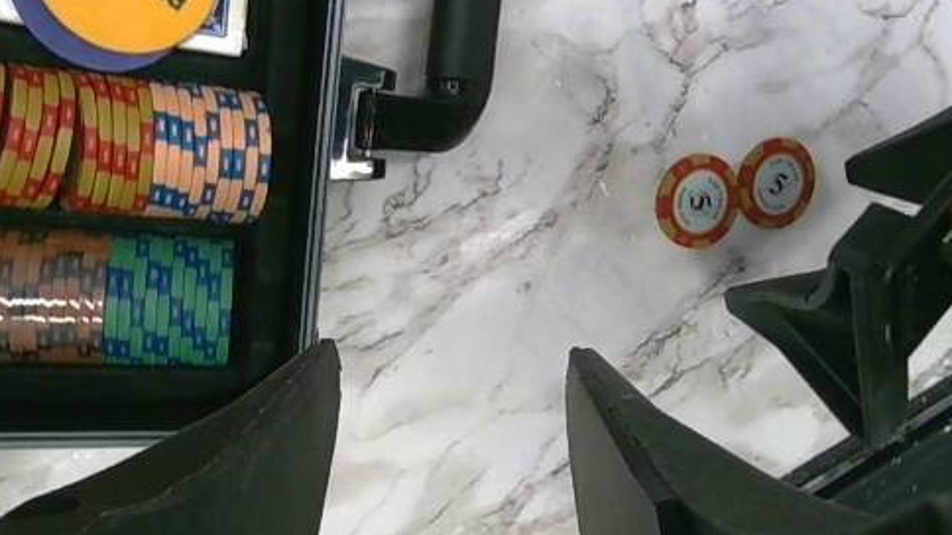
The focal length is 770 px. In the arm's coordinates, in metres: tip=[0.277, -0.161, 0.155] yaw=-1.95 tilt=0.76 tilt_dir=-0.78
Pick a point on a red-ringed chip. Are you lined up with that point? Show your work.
Red-ringed chip: at (697, 201)
Going straight down, the gripper lands at: (334, 256)
Gap right in the image ~ 0.150 m
Gap up in the image ~ 0.015 m
Image right, in the arm's axes = (cos(yaw), sin(yaw)) = (cos(-1.95), sin(-1.95)) = (-0.370, -0.929)
Image up, in the arm's axes = (-sin(yaw), cos(yaw)) = (0.929, -0.370)
Move = gap right * image right + gap up * image up = 0.150 * (-0.370, -0.929) + 0.015 * (0.929, -0.370) = (-0.042, -0.145) m
Goal = tip + move = (0.277, -0.161) + (-0.042, -0.145) = (0.235, -0.306) m
Distance to move = sqrt((-0.042)**2 + (-0.145)**2) = 0.151 m
Lined up (within 0.02 m)? 0.151 >= 0.02, so no
